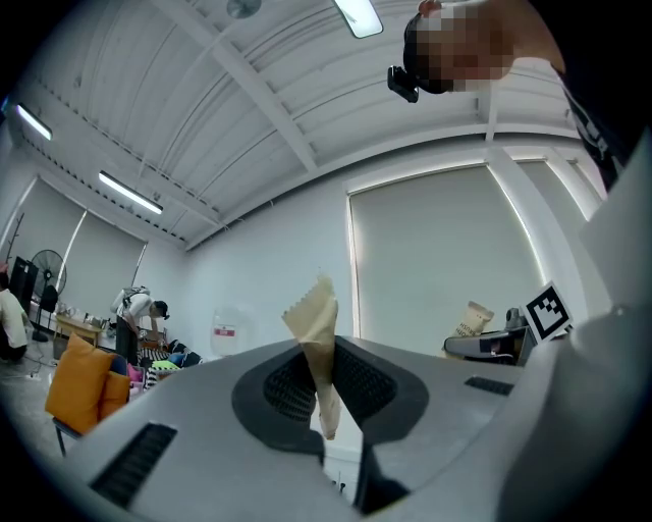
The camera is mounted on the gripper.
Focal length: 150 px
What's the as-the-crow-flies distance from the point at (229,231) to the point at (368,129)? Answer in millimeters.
about 2576 mm
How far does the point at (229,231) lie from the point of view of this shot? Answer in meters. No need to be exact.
about 2.44 m
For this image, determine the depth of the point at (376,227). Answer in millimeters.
about 1370 mm
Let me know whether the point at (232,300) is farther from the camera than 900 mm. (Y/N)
Y
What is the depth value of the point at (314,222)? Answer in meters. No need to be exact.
about 1.52 m
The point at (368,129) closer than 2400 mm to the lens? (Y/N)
Y
